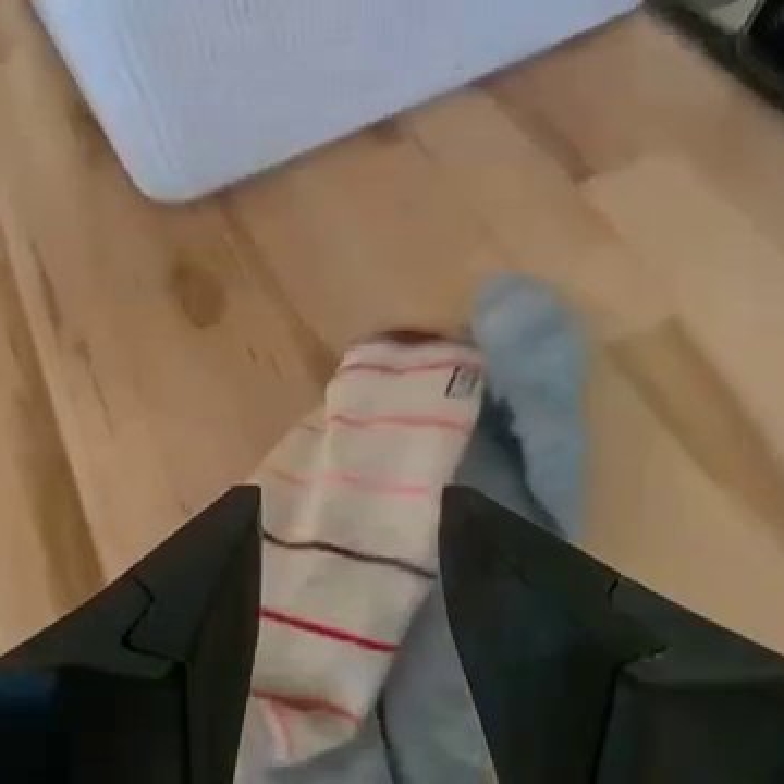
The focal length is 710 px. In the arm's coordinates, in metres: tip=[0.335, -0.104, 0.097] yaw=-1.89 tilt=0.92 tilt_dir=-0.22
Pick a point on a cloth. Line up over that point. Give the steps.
Cloth: pixel (408, 741)
Spot straight below the gripper: (377, 656)
Offset right in the picture ~ 0.007 m
Offset up in the picture ~ -0.020 m
Picture right, in the arm's axes = (cos(yaw), sin(yaw)) = (cos(-1.89), sin(-1.89)) = (-0.314, -0.949)
Picture up, in the arm's axes = (-sin(yaw), cos(yaw)) = (0.949, -0.314)
Move = offset right * picture right + offset up * picture up = 0.007 * (-0.314, -0.949) + (-0.020) * (0.949, -0.314) = (-0.021, 0.000) m
Goal = tip + move = (0.335, -0.104) + (-0.021, 0.000) = (0.314, -0.104) m
Length of the move = sqrt((-0.021)**2 + 0.000**2) = 0.021 m
Lined up before moving (within 0.02 m)? 0.021 >= 0.02, so no
